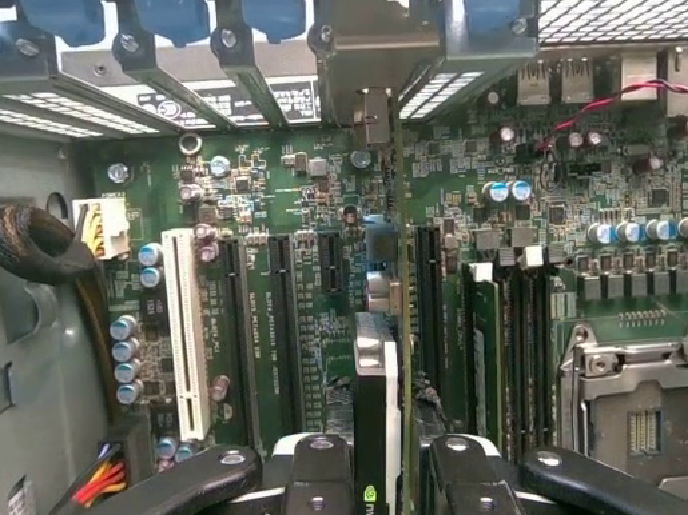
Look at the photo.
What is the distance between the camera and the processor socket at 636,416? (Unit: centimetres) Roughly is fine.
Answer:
23cm
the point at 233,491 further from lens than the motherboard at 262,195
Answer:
nope
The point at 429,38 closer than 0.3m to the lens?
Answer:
yep
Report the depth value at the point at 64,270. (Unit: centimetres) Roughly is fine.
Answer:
17cm
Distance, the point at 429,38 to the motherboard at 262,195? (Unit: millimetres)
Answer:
124mm
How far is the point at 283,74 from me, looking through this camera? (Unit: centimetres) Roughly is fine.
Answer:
12cm
